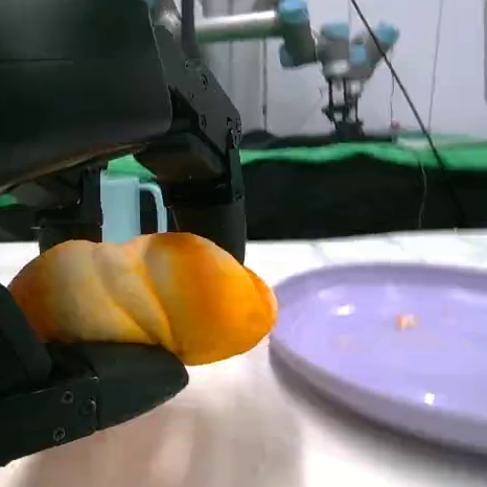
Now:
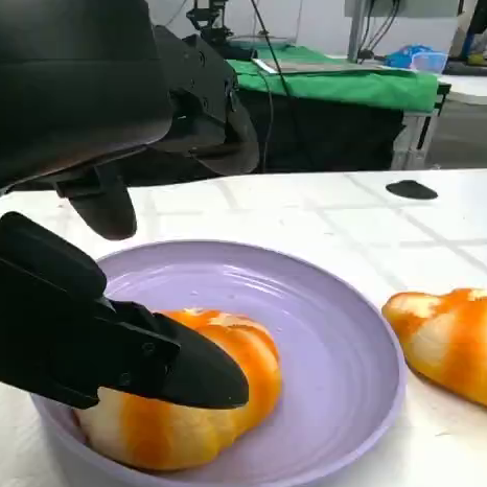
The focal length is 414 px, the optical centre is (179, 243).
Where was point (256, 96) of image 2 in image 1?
[407, 171]
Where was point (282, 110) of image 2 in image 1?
[437, 182]
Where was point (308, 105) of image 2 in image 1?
[466, 176]
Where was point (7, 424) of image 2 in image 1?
[245, 390]
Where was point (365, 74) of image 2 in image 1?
out of view
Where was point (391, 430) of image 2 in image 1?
out of view
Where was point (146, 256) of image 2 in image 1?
[342, 276]
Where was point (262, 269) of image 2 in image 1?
[472, 290]
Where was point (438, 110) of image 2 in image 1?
out of view
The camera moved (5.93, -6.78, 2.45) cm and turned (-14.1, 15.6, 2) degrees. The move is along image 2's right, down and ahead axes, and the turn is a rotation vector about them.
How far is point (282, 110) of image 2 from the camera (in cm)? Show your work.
Same point in image 1: (437, 182)
Lens distortion: too large to triangulate
Depth ~ 78.4 cm
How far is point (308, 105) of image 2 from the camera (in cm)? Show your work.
Same point in image 1: (466, 176)
Lens distortion: too large to triangulate
Depth ~ 78.5 cm
